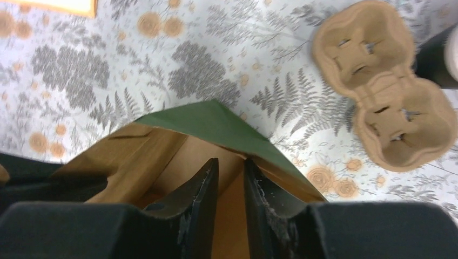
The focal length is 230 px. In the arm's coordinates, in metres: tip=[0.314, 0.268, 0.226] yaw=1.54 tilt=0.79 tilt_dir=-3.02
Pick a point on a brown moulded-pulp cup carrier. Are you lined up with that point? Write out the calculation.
Brown moulded-pulp cup carrier: at (404, 118)
Where the gripper would land, going straight down: (253, 130)
Gap right in the picture ≈ 0.212 m
Gap up in the picture ≈ 0.018 m
Picture right, in the arm's axes = (cos(yaw), sin(yaw)) = (cos(1.54), sin(1.54)) = (0.031, 1.000)
Picture up, in the arm's axes = (-sin(yaw), cos(yaw)) = (-1.000, 0.031)
Move = gap right × picture right + gap up × picture up = 0.212 × (0.031, 1.000) + 0.018 × (-1.000, 0.031) = (-0.011, 0.213) m
New position = tip + move = (0.314, 0.268) + (-0.011, 0.213) = (0.303, 0.481) m
Distance to move = √((-0.011)² + 0.213²) = 0.213 m
Lined up (within 0.02 m)? 0.213 ≥ 0.02, so no
